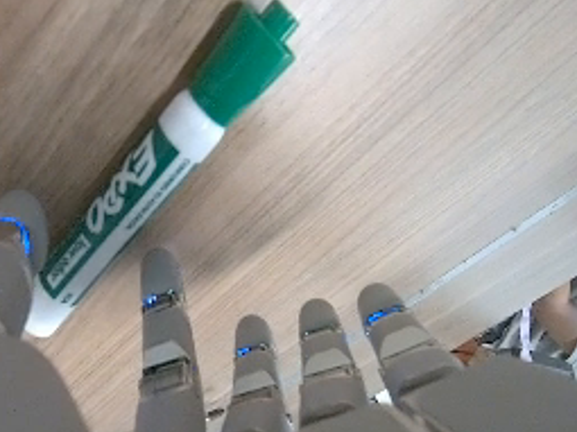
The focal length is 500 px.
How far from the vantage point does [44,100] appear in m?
0.122

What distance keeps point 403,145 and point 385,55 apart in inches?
2.25

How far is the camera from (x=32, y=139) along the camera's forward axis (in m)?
0.128

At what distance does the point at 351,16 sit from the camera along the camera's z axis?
0.555 feet

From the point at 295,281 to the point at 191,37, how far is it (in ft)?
0.557

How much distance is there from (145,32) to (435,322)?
43.8 cm

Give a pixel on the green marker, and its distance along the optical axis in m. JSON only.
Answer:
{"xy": [150, 168], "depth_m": 0.142}

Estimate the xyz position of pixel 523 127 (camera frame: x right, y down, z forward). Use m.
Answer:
(0.100, -0.033, 0.291)

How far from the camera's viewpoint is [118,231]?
148 mm

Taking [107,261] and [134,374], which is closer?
[107,261]

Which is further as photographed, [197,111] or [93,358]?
[93,358]

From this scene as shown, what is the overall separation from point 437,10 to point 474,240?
221mm

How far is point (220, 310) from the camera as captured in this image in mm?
268

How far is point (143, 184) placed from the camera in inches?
5.61

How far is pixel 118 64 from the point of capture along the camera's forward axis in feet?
0.427

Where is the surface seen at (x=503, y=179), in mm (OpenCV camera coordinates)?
(106, -13, 327)

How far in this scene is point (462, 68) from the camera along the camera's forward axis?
0.734 ft

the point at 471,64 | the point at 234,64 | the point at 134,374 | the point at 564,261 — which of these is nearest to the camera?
the point at 234,64
